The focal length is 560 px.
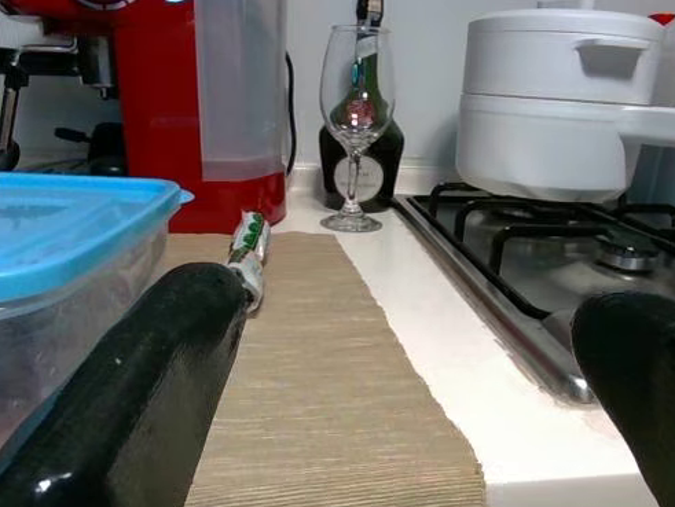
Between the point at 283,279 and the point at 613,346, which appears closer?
the point at 613,346

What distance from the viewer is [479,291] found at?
0.378 meters

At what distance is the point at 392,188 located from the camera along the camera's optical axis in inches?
25.17

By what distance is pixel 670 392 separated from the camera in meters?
0.073

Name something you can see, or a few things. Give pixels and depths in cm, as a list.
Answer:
- blue-lidded box (29,223): 23.3 cm

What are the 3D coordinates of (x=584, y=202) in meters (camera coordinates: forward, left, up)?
(0.511, -0.235, 0.049)

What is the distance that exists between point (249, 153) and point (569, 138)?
29.1 cm

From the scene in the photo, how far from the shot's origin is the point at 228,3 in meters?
0.465

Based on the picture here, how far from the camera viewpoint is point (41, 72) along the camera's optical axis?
52.1 centimetres

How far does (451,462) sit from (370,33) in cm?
46.4

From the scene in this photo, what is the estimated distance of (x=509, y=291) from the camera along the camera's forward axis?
0.360m

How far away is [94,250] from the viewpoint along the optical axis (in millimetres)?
199

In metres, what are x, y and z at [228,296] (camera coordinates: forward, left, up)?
(0.093, 0.018, -0.007)

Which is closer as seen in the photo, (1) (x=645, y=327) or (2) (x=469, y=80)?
(1) (x=645, y=327)

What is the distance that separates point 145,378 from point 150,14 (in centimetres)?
45.9

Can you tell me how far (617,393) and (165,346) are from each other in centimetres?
7.0

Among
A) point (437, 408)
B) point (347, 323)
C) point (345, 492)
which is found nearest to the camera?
point (345, 492)

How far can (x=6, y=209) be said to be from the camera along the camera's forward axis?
0.256 m
